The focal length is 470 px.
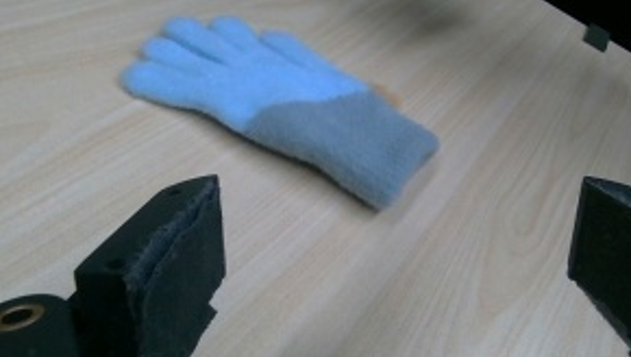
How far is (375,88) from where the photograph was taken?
251mm

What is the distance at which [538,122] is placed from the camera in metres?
0.28

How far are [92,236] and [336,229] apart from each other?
0.08 metres

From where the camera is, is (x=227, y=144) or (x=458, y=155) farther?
(x=458, y=155)

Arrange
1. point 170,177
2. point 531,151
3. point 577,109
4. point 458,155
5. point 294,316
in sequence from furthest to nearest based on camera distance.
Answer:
point 577,109 → point 531,151 → point 458,155 → point 170,177 → point 294,316

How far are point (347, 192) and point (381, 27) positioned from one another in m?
0.15

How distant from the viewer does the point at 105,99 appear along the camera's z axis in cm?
19.5

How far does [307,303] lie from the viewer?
0.520ft

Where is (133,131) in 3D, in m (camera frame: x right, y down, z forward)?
(-0.069, -0.018, 0.187)

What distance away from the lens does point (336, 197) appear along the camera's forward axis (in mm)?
193

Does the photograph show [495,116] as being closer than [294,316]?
No

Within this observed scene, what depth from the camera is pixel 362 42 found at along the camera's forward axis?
0.28m

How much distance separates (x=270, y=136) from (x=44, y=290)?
0.09 m

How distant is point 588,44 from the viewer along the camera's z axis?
37.9 centimetres

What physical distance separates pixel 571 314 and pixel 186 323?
0.17 meters

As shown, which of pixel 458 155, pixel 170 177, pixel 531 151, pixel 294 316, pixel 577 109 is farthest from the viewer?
pixel 577 109

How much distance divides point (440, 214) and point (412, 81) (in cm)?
9.6

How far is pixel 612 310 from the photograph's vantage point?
0.08m

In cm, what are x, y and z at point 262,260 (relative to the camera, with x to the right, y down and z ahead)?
(-1.8, 2.8, 16.5)

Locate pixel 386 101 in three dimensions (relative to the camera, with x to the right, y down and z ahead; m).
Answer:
(0.038, -0.041, 0.246)

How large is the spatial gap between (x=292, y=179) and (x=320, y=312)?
57 millimetres

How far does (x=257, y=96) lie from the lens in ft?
0.66

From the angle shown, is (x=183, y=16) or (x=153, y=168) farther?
(x=183, y=16)
